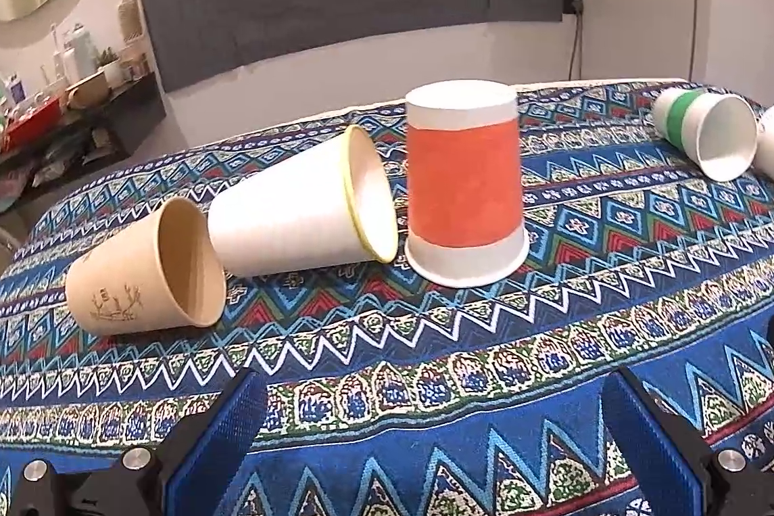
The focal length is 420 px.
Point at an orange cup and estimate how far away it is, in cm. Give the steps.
Pixel: (464, 183)
Endpoints: (406, 184), (521, 183)
Size in the image = sqrt((521 - 406)^2 + (184 - 183)^2) = 115 px
Physical size: about 5.6 cm
Distance from the camera = focal length * physical size / size in the image = 420 * 5.6 / 115 = 20.5 cm
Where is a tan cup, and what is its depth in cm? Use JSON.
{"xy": [147, 271], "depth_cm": 16.1}
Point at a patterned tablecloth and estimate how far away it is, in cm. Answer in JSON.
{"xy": [434, 410], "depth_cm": 15.8}
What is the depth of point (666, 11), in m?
0.76
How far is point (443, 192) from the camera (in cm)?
19.4
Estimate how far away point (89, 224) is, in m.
0.32
